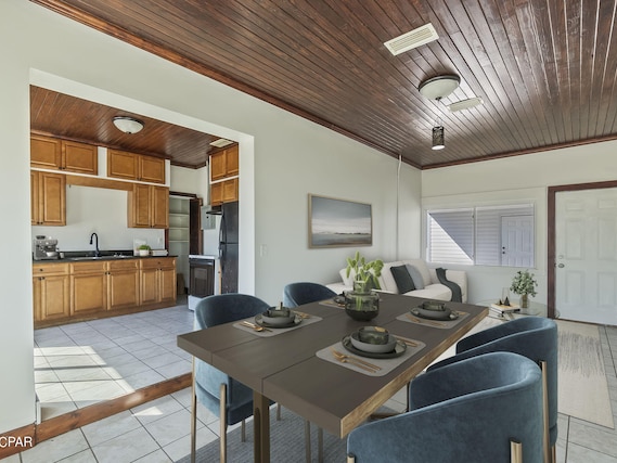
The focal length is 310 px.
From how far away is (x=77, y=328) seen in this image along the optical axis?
4009mm

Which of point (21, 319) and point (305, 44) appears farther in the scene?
point (305, 44)

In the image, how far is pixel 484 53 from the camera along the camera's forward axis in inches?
96.0

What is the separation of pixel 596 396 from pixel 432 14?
3101 millimetres

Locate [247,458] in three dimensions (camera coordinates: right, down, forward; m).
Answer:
(-0.34, 1.27, 1.76)

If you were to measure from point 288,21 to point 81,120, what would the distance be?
308 centimetres

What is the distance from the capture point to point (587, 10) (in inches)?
77.4

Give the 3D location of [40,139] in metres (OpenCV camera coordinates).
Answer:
(-3.57, -1.23, 4.09)

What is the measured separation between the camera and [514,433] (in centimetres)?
83

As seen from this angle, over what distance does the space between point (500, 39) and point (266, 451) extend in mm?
2889

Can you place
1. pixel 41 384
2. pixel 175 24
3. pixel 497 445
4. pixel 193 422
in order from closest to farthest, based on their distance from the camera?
pixel 497 445 → pixel 193 422 → pixel 175 24 → pixel 41 384

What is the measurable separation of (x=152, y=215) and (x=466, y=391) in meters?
5.28

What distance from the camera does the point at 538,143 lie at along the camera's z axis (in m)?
4.88

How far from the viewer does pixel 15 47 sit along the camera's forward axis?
1.76 m

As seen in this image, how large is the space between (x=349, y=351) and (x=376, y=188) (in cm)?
414

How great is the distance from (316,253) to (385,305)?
6.11ft

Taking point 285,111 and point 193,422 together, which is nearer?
point 193,422

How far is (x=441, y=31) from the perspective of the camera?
7.12ft

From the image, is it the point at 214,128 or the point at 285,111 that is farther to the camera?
the point at 285,111

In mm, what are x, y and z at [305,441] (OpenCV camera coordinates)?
(-21, 1241, 1850)

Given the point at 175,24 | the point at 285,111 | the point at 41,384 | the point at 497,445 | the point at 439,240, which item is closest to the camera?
the point at 497,445

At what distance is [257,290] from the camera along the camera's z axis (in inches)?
121

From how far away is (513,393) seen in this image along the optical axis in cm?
83
